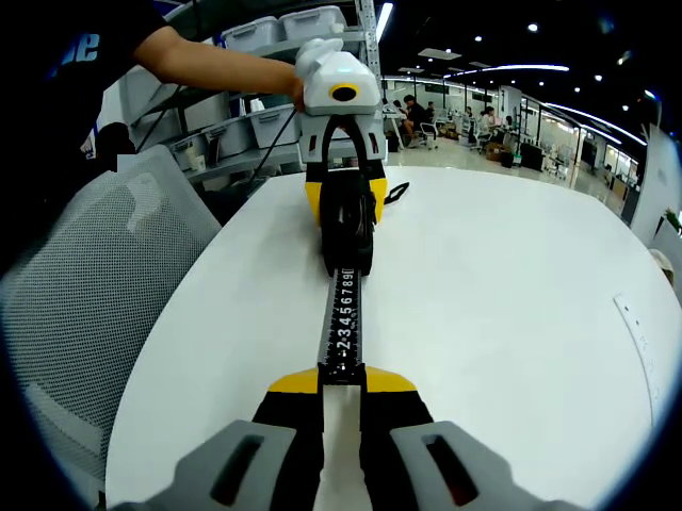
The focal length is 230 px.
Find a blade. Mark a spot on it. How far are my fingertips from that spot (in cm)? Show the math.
Where the fingertips would meet: at (351, 367), depth ≈ 12.5 cm
Blade: at (339, 359), depth ≈ 12.3 cm
Ahead = object depth − fingertip depth = 12.3 − 12.5 = -0.2 cm
Right of the fingertips ≈ -0.7 cm
Down from the fingertips ≈ -0.7 cm
Total distance = √(ahead² + right² + down²) = √((-0.2)² + (-0.7)² + (-0.7)²) = 1.0 cm
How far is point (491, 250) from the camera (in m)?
0.229
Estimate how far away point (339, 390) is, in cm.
13.3
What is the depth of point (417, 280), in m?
0.205
